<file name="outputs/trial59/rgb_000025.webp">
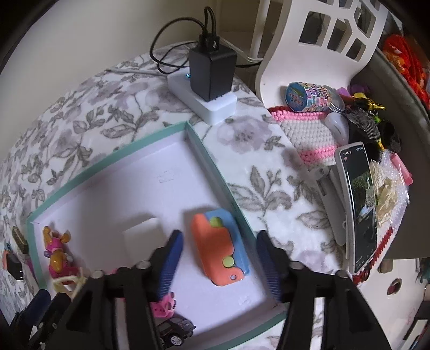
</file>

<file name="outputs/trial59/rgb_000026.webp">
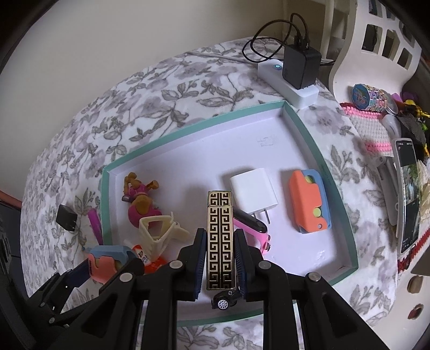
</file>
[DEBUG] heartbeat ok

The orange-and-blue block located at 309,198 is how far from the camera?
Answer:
6.2 inches
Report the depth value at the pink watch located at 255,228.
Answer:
5.6 inches
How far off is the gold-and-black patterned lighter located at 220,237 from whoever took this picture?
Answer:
4.6 inches
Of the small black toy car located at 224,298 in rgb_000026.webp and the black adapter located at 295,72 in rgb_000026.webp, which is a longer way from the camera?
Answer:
the black adapter
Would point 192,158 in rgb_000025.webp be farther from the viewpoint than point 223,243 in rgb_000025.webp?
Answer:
yes
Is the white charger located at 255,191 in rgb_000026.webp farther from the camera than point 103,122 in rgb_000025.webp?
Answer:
no
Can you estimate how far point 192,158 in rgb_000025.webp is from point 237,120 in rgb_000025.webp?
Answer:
3.5 inches
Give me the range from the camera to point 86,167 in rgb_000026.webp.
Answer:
10.8 inches
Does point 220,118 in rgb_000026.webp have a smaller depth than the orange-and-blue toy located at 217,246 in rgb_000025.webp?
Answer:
no
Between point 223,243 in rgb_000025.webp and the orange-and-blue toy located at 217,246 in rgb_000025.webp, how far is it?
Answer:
0.2 inches
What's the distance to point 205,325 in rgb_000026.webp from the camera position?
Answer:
6.1 inches
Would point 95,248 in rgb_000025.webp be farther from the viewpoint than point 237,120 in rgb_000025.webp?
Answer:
no
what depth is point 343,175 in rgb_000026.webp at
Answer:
7.0 inches
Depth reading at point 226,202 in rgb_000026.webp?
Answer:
5.3 inches
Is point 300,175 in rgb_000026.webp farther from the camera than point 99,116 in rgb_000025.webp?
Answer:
no
